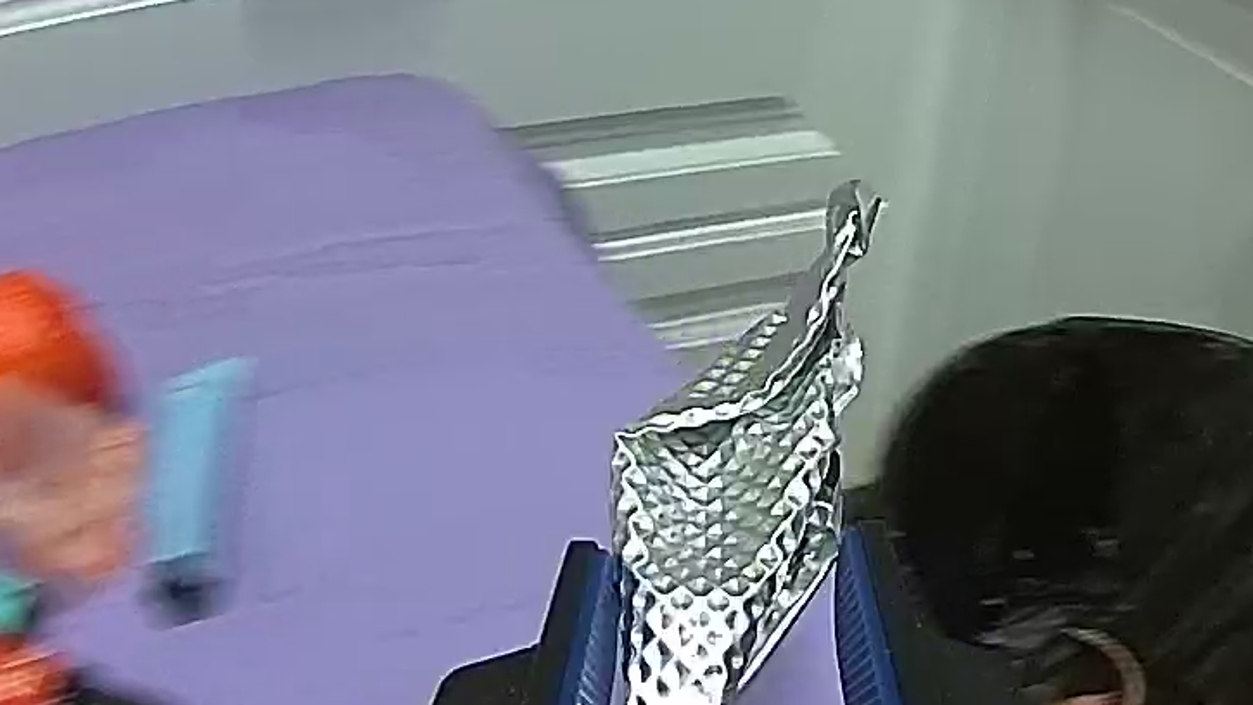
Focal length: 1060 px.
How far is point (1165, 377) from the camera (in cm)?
45.7
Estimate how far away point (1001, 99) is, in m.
0.716
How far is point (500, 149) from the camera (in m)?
0.403
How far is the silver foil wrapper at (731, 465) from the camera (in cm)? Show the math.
Real size ≈ 2.9 cm
Edge pixels: (613, 447), (840, 482)
Size in the image = sqrt((840 - 613)^2 + (482 - 447)^2) = 230 px
Distance from the camera = focal length * real size / size in the image = 1060 * 2.9 / 230 = 13.4 cm
